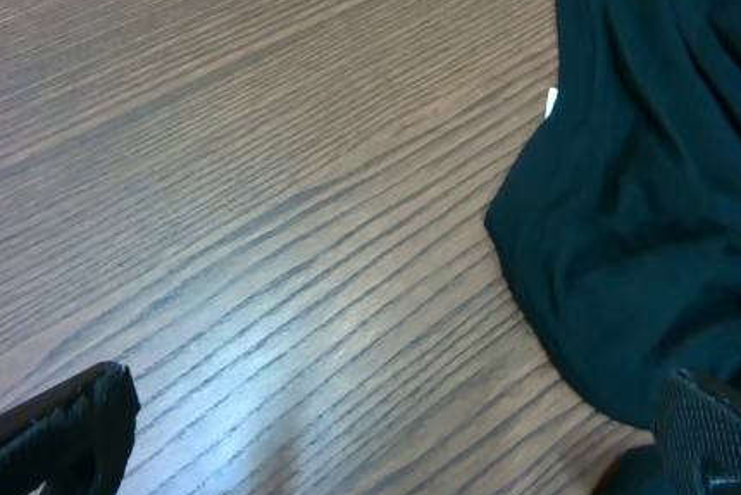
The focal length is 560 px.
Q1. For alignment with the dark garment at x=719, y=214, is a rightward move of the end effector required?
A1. Yes.

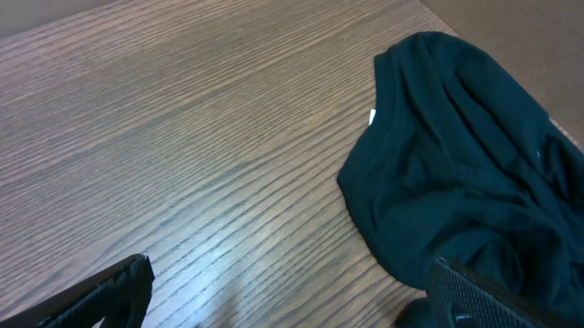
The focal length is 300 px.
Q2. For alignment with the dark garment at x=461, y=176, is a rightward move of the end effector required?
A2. Yes.

